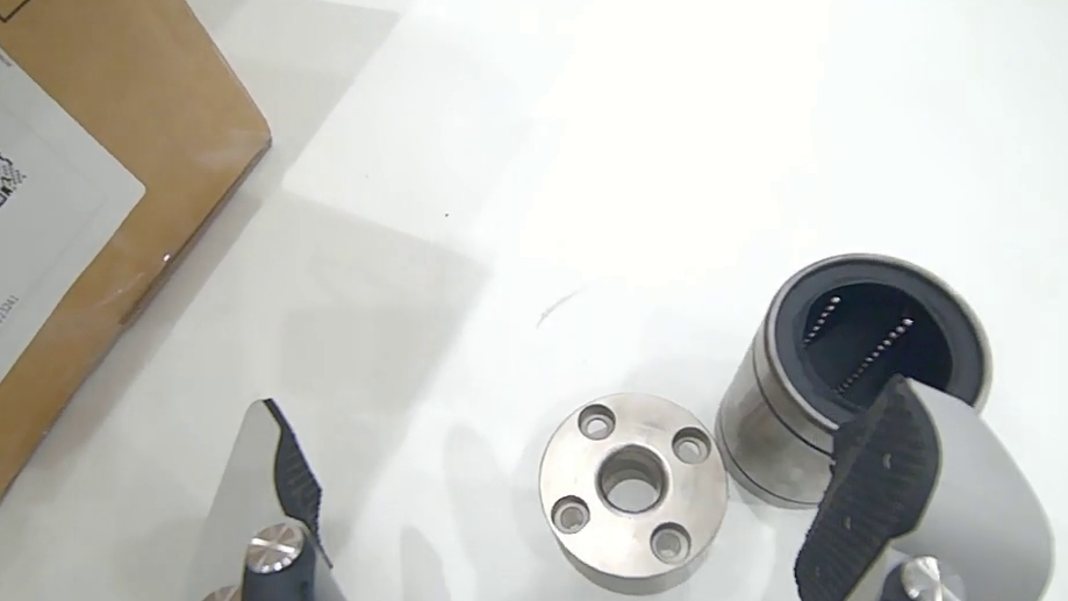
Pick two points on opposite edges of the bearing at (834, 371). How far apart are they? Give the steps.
Real size ≈ 7.8 cm
Edges: (718, 443), (957, 296)
Size in the image = √((957 - 718)² + (443 - 296)²) = 281 px
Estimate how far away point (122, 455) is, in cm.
21.1
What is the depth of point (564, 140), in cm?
25.3
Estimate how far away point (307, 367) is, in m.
0.22
